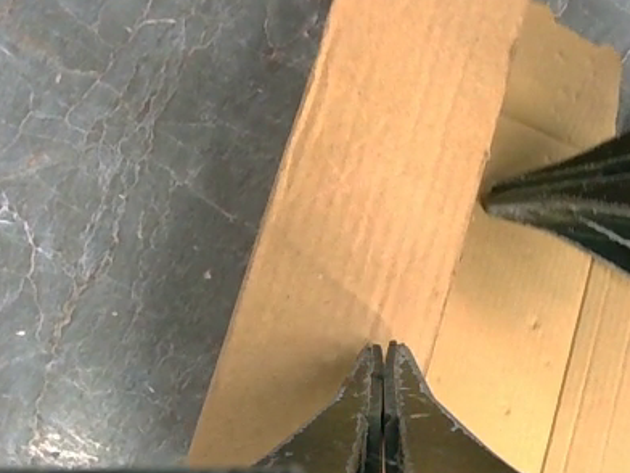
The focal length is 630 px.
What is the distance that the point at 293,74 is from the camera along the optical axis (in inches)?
9.84

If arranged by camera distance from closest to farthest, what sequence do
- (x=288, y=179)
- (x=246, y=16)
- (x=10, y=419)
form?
1. (x=288, y=179)
2. (x=10, y=419)
3. (x=246, y=16)

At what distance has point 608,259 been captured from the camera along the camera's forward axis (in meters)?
0.241

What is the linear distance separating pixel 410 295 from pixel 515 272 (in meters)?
0.123

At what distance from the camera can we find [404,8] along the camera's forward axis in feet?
0.538

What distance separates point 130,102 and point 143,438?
0.388 feet

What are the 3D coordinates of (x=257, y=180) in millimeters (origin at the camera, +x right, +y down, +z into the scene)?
(-21, -20, 243)

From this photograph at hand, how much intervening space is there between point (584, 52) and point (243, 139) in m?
0.163

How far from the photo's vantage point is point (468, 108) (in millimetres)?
166

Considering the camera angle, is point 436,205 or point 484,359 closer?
point 436,205

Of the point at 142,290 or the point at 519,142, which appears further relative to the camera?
the point at 519,142

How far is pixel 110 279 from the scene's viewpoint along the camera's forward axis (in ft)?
0.745

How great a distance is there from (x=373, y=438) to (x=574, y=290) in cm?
20.5

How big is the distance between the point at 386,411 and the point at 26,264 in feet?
0.528

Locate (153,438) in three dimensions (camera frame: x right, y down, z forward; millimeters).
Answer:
(-56, 71, 225)

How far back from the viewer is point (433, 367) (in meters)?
0.246

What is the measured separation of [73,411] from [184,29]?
0.140 m

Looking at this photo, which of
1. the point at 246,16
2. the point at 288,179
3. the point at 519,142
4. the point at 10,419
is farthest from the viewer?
the point at 519,142

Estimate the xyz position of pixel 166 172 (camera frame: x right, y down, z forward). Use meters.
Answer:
(-0.052, -0.022, 0.235)

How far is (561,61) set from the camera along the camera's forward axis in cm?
27.8

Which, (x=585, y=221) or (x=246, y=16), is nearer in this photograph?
(x=585, y=221)

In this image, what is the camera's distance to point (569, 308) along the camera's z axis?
26.6 centimetres

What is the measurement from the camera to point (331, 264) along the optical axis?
0.149m
